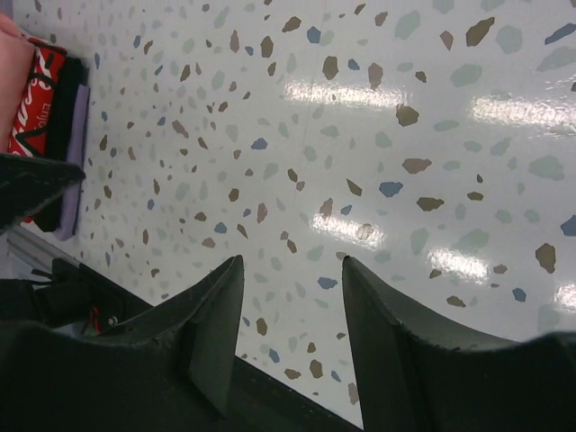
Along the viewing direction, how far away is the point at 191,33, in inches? The point at 191,33 sits about 14.7in away.
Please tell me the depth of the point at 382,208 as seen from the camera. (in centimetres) About 28.6cm.
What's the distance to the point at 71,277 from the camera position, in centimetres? It's about 55.0cm away.
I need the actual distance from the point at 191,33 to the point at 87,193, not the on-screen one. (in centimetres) Somewhere around 29.5cm.
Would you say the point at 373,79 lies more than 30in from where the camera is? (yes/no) No.
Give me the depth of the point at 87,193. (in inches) Maybe 20.6in.
